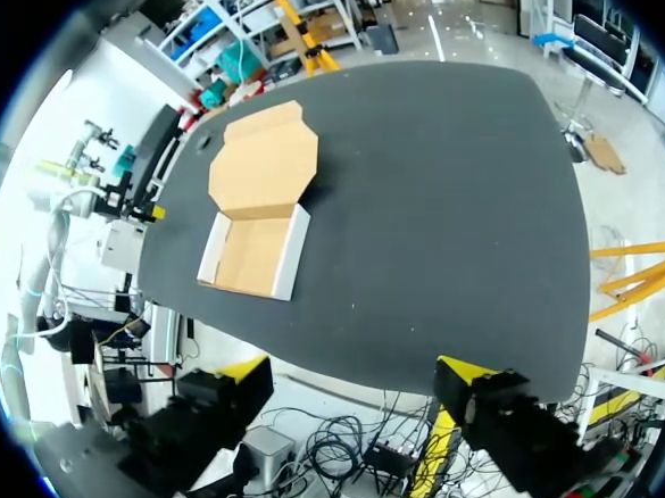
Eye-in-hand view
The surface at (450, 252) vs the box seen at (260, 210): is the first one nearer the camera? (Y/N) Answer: Y
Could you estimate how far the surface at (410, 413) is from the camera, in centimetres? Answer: 77.4 centimetres
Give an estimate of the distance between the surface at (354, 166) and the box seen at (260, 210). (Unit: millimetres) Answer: 176 millimetres
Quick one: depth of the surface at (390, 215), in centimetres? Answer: 33.5 centimetres
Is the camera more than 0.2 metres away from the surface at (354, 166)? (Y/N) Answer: Y
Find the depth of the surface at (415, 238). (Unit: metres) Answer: 0.310 metres
